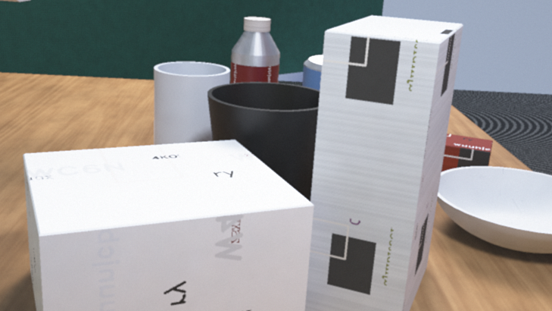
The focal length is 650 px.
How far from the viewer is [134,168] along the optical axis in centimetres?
36.8

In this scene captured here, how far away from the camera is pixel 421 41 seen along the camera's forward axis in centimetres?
31.1

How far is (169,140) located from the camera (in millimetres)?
569

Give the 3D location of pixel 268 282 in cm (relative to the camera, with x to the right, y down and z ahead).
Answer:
(-0.4, 6.6, 33.7)

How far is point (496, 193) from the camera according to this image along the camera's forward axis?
553 millimetres

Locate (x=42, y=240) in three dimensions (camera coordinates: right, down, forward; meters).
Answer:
(-0.102, 0.037, 0.281)

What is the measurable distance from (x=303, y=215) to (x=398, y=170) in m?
0.054

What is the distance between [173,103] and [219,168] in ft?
0.650

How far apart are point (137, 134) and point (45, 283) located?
1.372ft

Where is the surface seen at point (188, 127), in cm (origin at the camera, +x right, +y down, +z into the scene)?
(-7.7, -2.4, 56.2)

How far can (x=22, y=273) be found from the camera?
0.399 meters

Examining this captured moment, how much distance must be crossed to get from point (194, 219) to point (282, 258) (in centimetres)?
5.5

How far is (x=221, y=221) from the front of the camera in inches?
12.37

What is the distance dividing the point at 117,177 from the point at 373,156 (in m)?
0.138

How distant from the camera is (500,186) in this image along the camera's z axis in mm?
557

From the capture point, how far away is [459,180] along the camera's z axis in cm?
54.8

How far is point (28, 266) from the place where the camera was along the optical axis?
0.408 m
